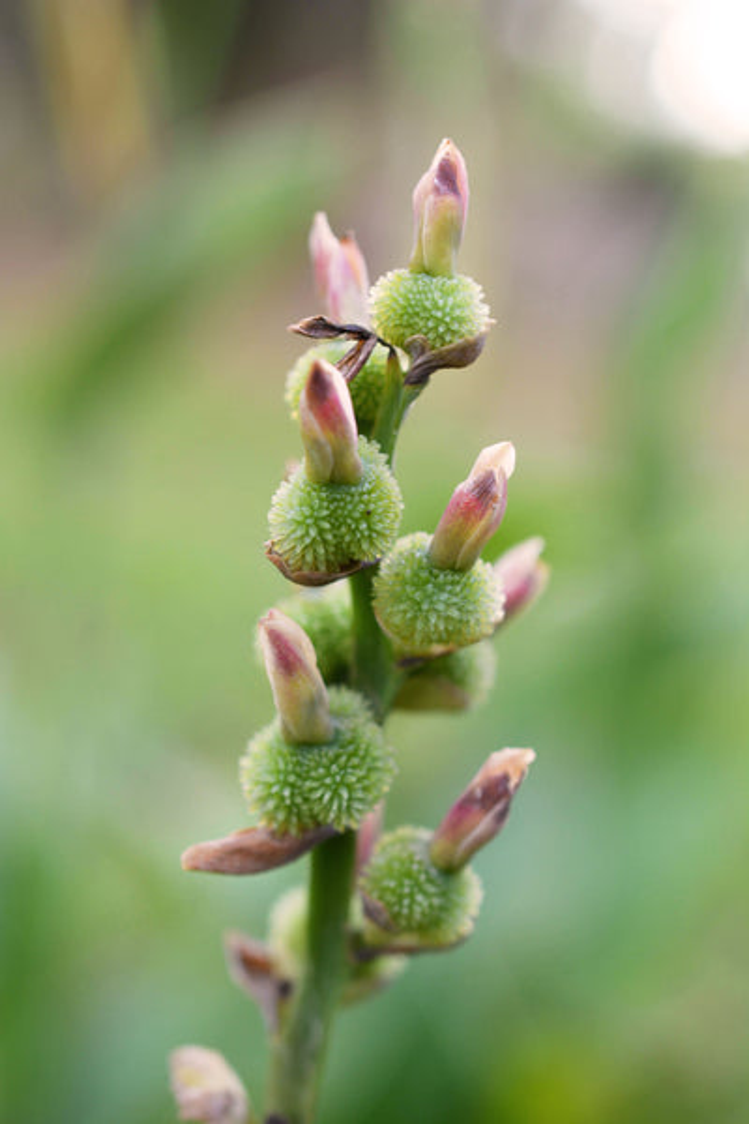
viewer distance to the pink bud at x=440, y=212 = 16 centimetres
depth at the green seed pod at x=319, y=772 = 16 centimetres
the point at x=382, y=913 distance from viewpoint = 16 centimetres
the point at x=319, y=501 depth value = 15 centimetres
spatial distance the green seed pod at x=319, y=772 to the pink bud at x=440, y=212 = 5 centimetres
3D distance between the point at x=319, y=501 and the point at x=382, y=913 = 4 centimetres
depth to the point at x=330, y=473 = 15 centimetres
